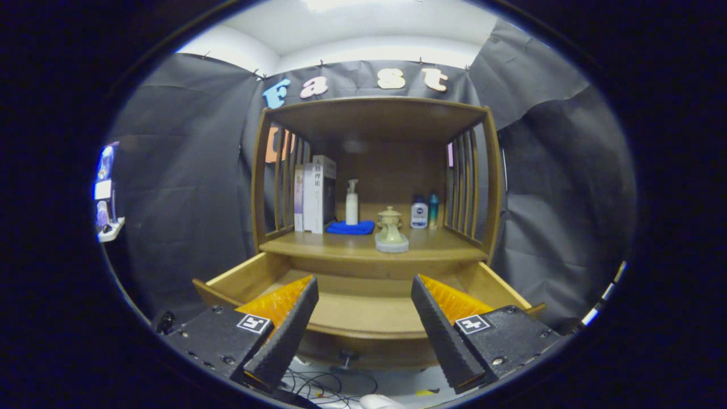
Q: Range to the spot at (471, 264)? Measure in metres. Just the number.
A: 0.365
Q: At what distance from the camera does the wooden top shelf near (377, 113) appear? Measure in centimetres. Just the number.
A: 42.3
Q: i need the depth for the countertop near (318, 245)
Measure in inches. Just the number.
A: 16.9
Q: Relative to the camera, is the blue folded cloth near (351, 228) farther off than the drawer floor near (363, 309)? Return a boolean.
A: True
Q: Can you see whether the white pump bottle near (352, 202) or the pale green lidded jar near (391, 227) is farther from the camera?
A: white pump bottle
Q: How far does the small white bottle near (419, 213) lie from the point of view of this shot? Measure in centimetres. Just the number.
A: 65.5
